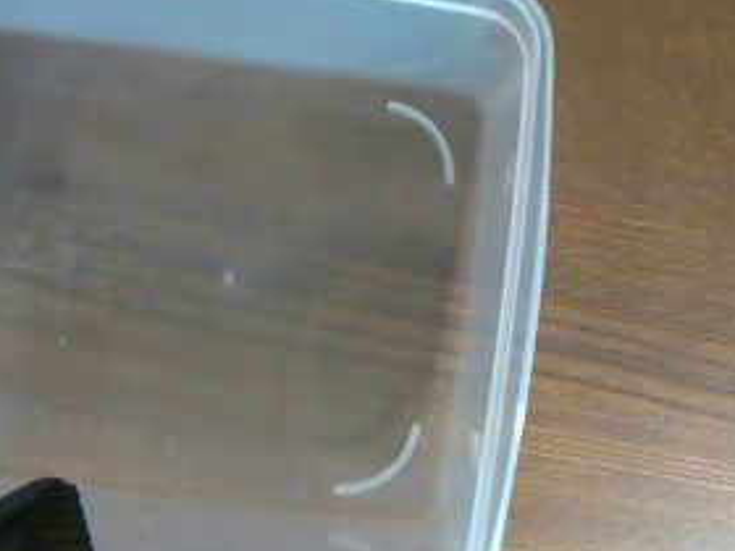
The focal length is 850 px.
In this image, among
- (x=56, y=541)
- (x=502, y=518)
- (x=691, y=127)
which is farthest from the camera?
(x=502, y=518)

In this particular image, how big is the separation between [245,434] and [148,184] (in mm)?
103

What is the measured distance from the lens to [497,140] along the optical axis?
320 mm

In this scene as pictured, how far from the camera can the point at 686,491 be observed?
322mm

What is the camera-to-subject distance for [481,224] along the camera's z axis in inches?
12.74

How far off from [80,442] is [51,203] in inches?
3.66

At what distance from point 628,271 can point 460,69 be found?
0.10 metres

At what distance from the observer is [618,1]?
0.31m

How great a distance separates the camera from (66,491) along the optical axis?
0.10 m

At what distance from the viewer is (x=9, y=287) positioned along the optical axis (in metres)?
0.35

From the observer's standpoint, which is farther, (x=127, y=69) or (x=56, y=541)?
(x=127, y=69)

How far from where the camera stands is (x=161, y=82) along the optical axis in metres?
0.34

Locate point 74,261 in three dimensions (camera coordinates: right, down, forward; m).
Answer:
(-0.111, -0.006, 0.347)

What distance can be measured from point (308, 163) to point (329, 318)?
0.197ft

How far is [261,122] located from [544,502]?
18.3 centimetres

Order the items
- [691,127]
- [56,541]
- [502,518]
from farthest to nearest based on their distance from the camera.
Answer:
[502,518] → [691,127] → [56,541]

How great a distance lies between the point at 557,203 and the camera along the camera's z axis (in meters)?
0.32

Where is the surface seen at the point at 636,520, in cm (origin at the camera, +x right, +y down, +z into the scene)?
(10.5, 9.5, 32.6)

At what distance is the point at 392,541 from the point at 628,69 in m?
0.20

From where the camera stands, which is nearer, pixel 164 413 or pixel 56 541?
pixel 56 541

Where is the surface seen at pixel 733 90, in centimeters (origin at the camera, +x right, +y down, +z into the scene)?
(14.0, -7.1, 30.6)

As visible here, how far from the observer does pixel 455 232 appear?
32.5 centimetres

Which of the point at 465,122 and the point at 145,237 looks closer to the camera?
the point at 465,122
